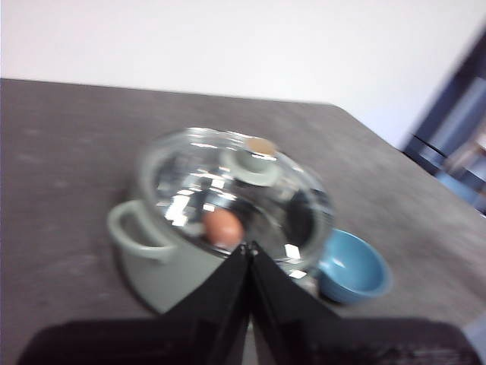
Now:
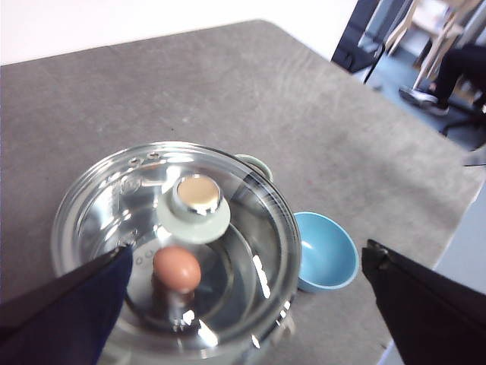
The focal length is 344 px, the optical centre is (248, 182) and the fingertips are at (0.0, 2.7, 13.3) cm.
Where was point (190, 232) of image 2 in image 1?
[246, 175]
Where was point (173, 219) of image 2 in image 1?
[236, 165]
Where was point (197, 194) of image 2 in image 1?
[259, 148]
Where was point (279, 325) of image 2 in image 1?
[304, 278]
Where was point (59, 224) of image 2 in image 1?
[147, 150]
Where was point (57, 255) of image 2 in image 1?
[140, 167]
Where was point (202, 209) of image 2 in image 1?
[261, 157]
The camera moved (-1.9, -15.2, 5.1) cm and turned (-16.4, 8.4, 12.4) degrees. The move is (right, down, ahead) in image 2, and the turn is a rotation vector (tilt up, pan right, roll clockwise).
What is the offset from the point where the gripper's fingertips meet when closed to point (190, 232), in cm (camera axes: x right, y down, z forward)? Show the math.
Match in image 1: (246, 175)
Lens distortion: small
With the camera's turn undone = (246, 175) rotated by (16.4, -8.4, -12.4) degrees = (181, 79)
Disparity in y = 79 - 232 = -153 px
Pixels from centre = 79 - 182 = -103 px
Depth = (focal length * move down - pixels from centre * move ahead) / disparity = (344 * (-15.2) - (-103) * 5.1) / (-153) = (-5228.8 - (-525.3)) / (-153) = -4703.5 / (-153) = 30.7 cm
Right of the camera = (x - centre x) * depth / focal length = (190 - 248) * 30.7 / 344 = -5.2 cm
Down from the camera = (y - centre y) * depth / focal length = (232 - 182) * 30.7 / 344 = 4.5 cm
From the fingertips = (right, down, depth) - fingertips = (-5.2, 4.5, 30.7) - (0.0, 2.7, 13.3) = (-5.2, 1.8, 17.4) cm
Between the fingers? no
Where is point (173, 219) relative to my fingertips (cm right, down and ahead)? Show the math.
Match in image 1: (236, 165)
Lens distortion: small
With the camera's turn undone = (236, 165) rotated by (16.4, -8.4, -12.4) degrees = (168, 70)
Disparity in y = 70 - 219 = -149 px
Pixels from centre = 70 - 182 = -112 px
Depth = (focal length * move down - pixels from centre * move ahead) / disparity = (344 * (-15.2) - (-112) * 5.1) / (-149) = (-5228.8 - (-571.2)) / (-149) = -4657.6 / (-149) = 31.3 cm
Right of the camera = (x - centre x) * depth / focal length = (173 - 248) * 31.3 / 344 = -6.8 cm
Down from the camera = (y - centre y) * depth / focal length = (219 - 182) * 31.3 / 344 = 3.4 cm
From the fingertips = (right, down, depth) - fingertips = (-6.8, 3.4, 31.3) - (0.0, 2.7, 13.3) = (-6.8, 0.7, 18.0) cm
Between the fingers? no
